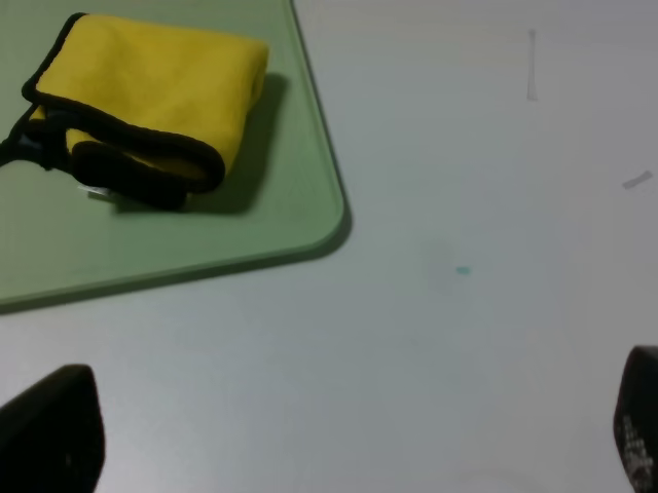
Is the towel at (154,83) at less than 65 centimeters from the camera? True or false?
True.

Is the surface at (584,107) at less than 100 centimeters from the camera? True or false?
True.

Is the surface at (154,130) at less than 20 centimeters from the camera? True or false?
False.

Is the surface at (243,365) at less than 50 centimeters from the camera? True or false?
True.

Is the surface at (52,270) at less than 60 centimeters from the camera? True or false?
True.

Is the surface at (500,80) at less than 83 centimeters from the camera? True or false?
True.

